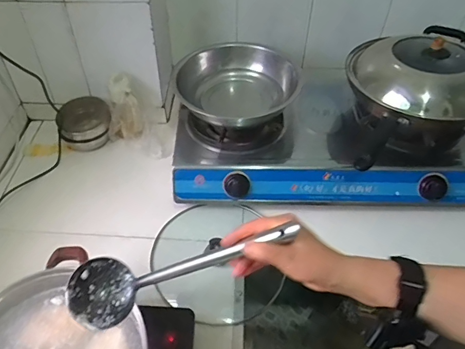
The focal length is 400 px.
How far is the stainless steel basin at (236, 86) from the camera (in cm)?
96.0
